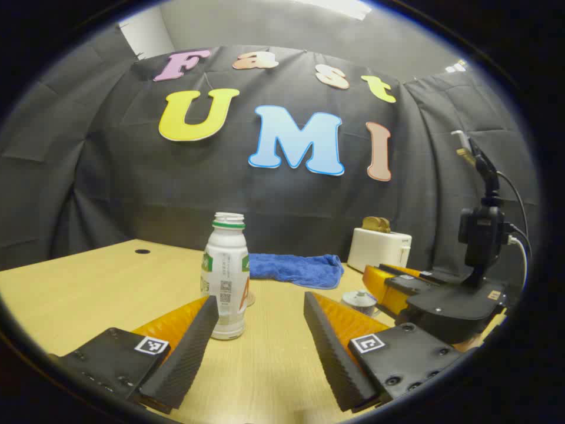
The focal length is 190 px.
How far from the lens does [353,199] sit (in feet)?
2.35

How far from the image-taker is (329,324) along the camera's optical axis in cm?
9.4

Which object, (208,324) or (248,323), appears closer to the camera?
(208,324)

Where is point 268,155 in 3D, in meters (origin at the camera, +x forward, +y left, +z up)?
(0.672, 0.049, 0.238)

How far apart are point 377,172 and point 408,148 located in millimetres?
314

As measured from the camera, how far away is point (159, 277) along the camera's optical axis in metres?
0.35

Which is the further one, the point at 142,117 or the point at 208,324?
the point at 142,117

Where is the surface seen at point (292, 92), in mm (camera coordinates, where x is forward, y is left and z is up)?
(704, -70, 618)

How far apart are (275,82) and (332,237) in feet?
2.73

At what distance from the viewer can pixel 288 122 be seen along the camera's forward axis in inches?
27.01

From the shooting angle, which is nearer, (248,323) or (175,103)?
(248,323)

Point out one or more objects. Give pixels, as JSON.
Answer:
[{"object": "water bottle", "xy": [225, 277]}]

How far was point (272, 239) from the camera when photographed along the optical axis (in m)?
0.67

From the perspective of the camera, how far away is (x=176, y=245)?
622 millimetres

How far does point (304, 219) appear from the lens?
2.253 ft

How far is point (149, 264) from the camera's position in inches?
16.48

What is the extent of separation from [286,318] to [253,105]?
83.1cm

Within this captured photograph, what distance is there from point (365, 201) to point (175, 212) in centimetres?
75.0
